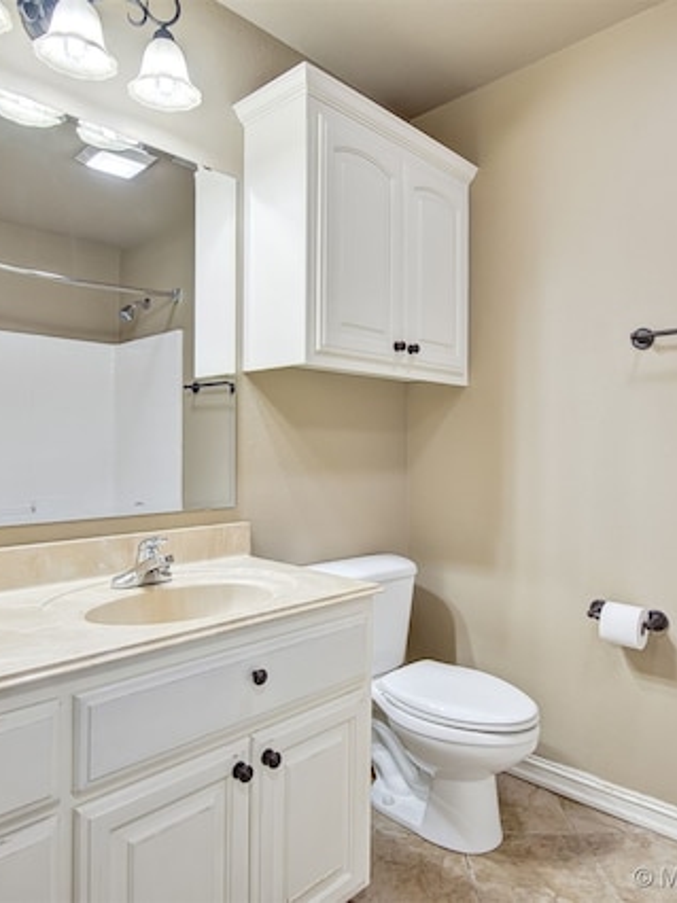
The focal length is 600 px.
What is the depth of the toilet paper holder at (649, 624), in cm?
181.5
